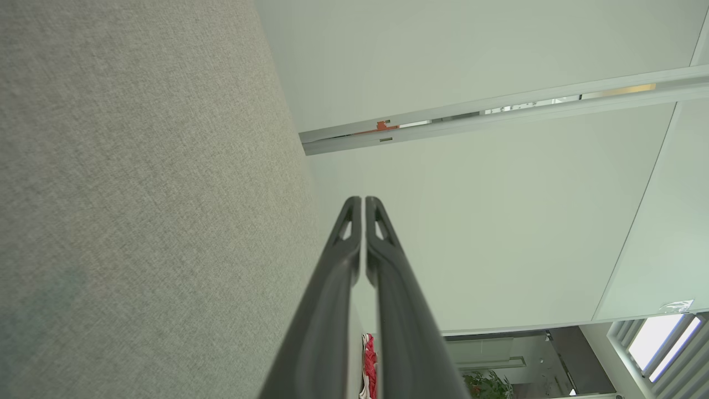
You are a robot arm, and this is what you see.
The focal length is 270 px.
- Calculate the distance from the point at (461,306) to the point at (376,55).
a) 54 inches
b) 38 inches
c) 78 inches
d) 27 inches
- b
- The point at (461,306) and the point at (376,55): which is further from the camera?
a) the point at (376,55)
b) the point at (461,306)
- b
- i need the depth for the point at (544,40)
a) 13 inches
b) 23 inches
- b
